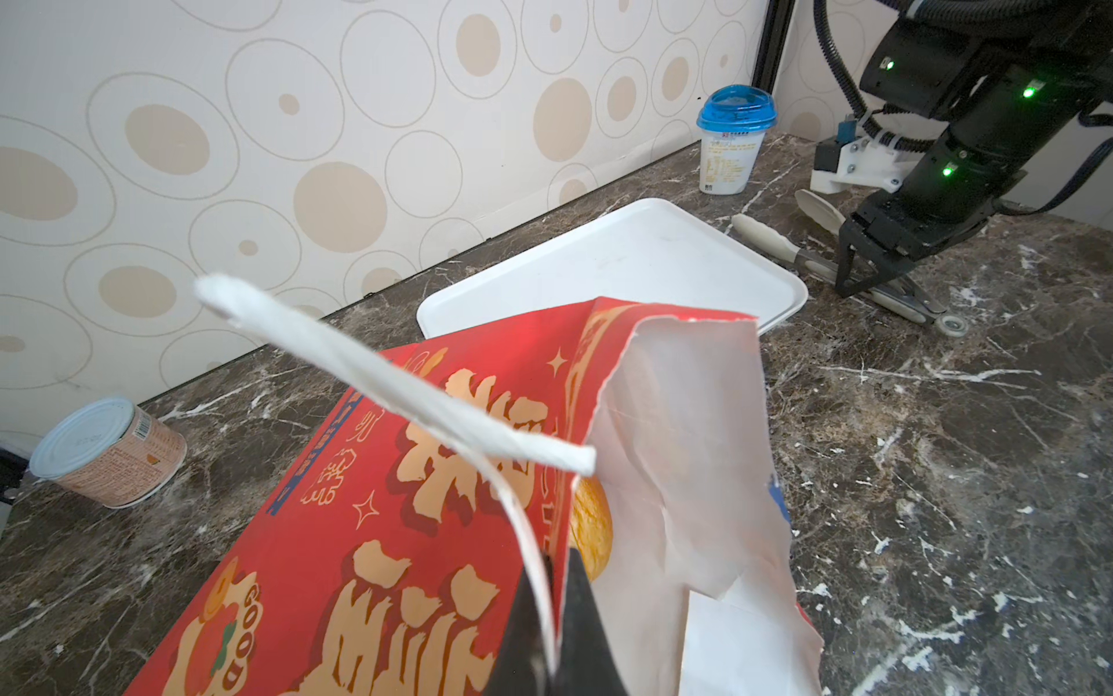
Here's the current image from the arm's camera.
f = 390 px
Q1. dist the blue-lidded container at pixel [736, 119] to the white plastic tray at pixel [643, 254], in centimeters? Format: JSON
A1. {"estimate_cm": 20}

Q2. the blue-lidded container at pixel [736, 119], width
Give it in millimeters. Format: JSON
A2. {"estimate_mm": 92}

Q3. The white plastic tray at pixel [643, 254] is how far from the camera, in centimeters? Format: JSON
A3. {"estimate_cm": 50}

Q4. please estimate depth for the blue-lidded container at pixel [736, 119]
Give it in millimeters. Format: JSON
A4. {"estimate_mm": 502}

